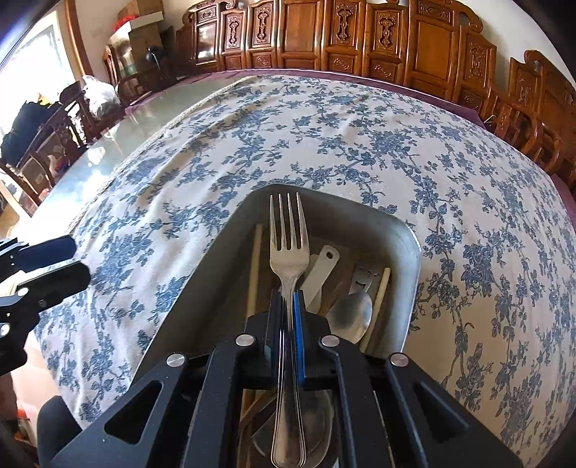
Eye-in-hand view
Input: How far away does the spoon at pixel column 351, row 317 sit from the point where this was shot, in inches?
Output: 5.3
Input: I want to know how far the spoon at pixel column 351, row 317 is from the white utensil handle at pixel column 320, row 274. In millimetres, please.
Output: 38
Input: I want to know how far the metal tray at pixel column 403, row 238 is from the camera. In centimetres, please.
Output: 13.2
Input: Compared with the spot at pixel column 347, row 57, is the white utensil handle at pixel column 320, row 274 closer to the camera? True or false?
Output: true
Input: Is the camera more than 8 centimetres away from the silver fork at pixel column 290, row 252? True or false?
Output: true
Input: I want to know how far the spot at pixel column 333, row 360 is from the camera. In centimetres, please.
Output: 7.2
